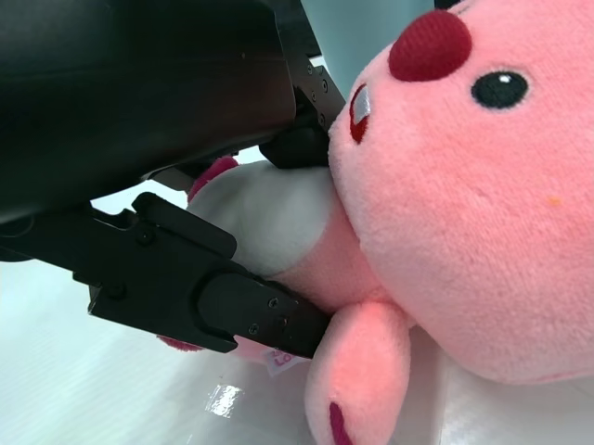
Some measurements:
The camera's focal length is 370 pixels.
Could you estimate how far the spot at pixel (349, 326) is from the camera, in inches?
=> 4.0 inches
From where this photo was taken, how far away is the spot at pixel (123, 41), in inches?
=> 2.4 inches
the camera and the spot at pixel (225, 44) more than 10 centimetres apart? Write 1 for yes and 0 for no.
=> 0
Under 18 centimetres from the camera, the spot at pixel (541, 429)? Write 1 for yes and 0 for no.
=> 1
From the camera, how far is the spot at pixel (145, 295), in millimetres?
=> 80 millimetres
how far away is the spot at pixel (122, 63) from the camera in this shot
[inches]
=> 2.4 inches
